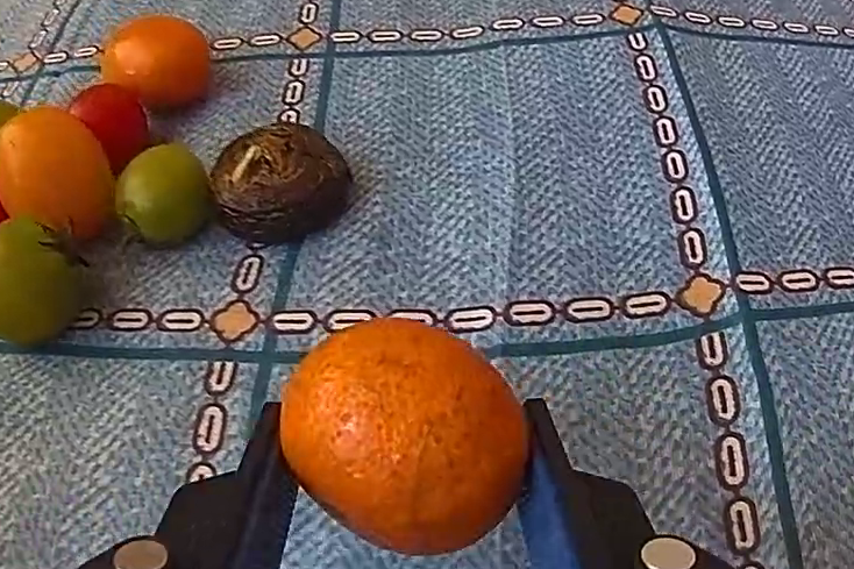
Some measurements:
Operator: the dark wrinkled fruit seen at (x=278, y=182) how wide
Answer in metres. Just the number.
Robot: 0.039
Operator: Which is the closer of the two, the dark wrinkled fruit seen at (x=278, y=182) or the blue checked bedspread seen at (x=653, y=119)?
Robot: dark wrinkled fruit
